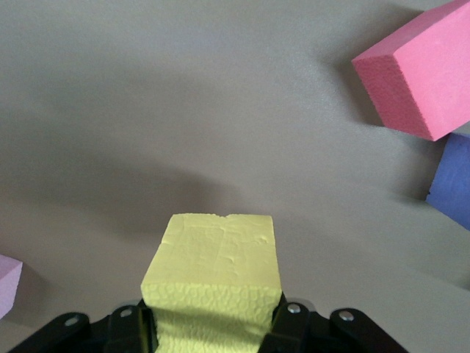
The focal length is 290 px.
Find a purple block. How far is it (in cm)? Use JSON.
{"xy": [453, 180], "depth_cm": 21.8}
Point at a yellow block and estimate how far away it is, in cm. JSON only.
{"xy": [217, 271], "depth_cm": 11.8}
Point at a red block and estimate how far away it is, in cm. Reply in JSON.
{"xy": [418, 73], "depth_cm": 15.9}
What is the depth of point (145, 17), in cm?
19.8
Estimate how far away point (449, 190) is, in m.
0.22
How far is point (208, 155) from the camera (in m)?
0.23
